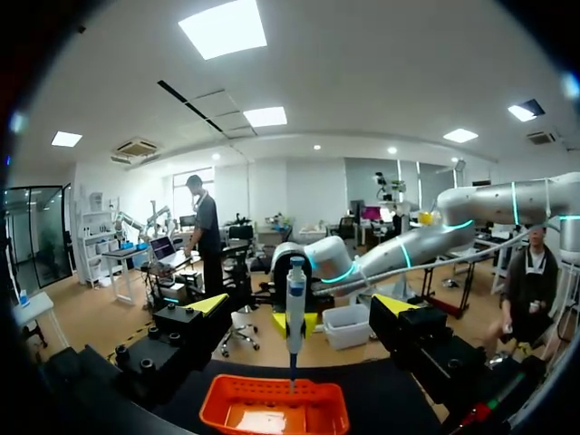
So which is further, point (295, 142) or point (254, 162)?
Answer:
Point (254, 162).
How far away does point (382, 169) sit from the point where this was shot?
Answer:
16.6 ft.
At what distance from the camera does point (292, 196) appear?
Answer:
16.2 ft.
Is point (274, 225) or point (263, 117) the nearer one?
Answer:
Point (263, 117).
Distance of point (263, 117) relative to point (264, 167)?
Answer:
7.6 ft.
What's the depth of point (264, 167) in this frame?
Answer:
15.8 ft.
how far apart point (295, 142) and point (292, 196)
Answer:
5.2 ft.
